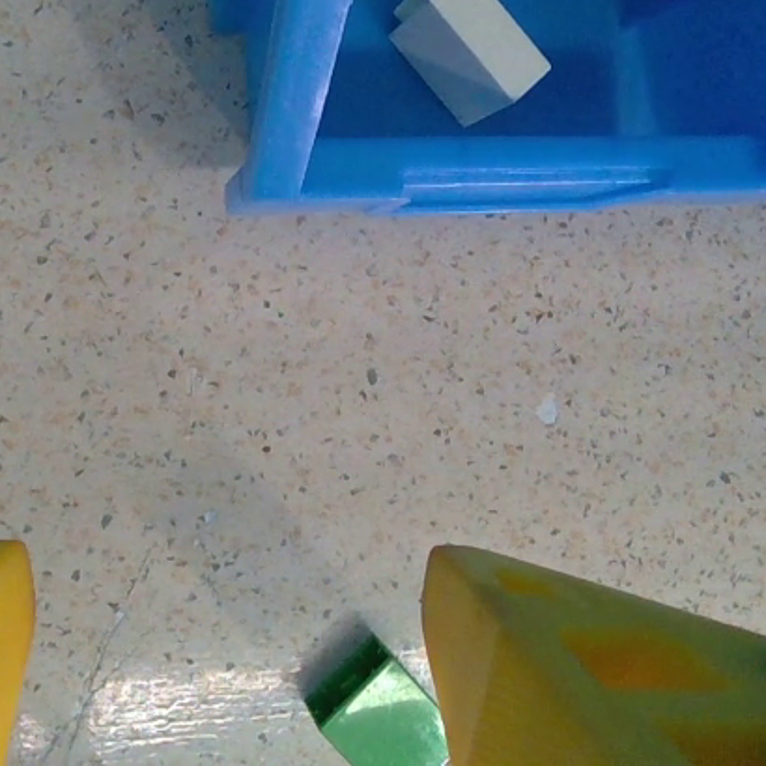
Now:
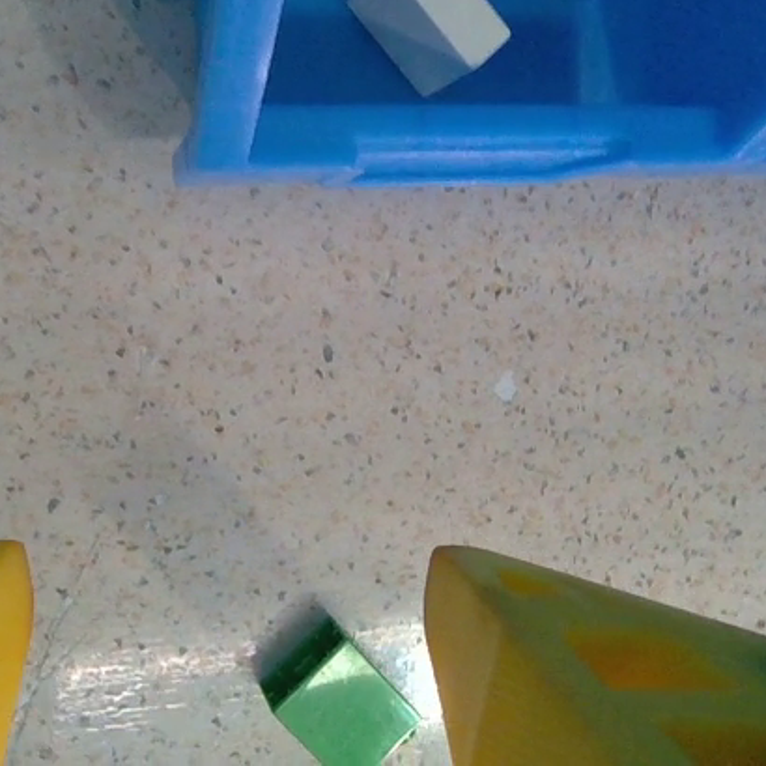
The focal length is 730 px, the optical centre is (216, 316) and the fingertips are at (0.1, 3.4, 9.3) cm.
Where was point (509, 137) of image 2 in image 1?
[549, 167]
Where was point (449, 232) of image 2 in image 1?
[490, 258]
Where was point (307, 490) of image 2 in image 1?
[351, 509]
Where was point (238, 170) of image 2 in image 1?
[290, 200]
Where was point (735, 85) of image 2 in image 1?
out of view
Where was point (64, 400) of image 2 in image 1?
[118, 420]
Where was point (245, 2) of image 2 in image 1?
[305, 46]
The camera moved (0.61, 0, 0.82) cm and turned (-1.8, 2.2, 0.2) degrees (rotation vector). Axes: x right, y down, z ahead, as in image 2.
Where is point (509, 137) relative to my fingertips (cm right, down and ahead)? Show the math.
Match in image 1: (549, 167)
Lens distortion: small, but there's too little parallax to triangulate reliably
Depth by eye ≈ 17.5 cm
Right of the camera = (x − centre x) × depth / focal length = (509 − 216) × 17.5 / 730 = 7.0 cm
Down from the camera = (y − centre y) × depth / focal length = (137 − 316) × 17.5 / 730 = -4.3 cm
From the fingertips = (right, down, depth) − fingertips = (7.0, -4.3, 17.5) − (0.1, 3.4, 9.3) = (6.9, -7.7, 8.2) cm
If I closed now, would that point be between the fingertips? no
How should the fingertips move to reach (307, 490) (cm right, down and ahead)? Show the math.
Match in image 1: (351, 509)
Lens distortion: small
With the camera's turn undone = (351, 509) rotated by (1.8, -2.2, -0.2) degrees = (322, 483)
Shift in x = 322 − 307 = 15 px
Pixels from centre = 322 − 216 = 106 px
Depth = (focal length × move right − pixels from centre × move ahead) / shift = (730 × 0.61 − 106 × 0.82) / 15 = (445.3 − 86.92) / 15 = 358.38 / 15 = 23.9 cm
Right of the camera = (x − centre x) × depth / focal length = (307 − 216) × 23.9 / 730 = 3.0 cm
Down from the camera = (y − centre y) × depth / focal length = (490 − 316) × 23.9 / 730 = 5.7 cm
From the fingertips = (right, down, depth) − fingertips = (3.0, 5.7, 23.9) − (0.1, 3.4, 9.3) = (2.9, 2.3, 14.6) cm
If I closed now, would that point be between the fingertips? no
